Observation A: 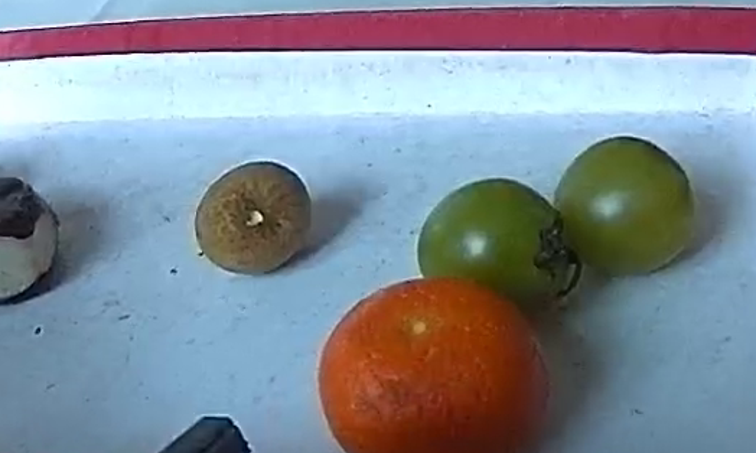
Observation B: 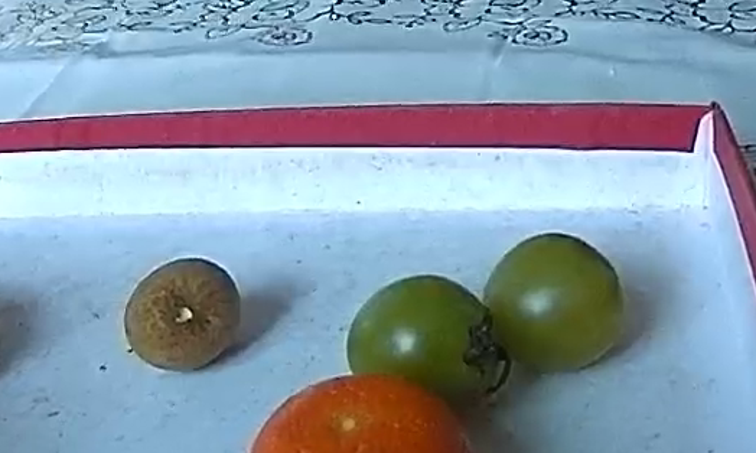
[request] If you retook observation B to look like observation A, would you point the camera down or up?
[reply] down
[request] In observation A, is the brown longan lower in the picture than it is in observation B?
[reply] no
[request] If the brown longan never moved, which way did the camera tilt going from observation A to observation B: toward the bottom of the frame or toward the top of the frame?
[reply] toward the top of the frame
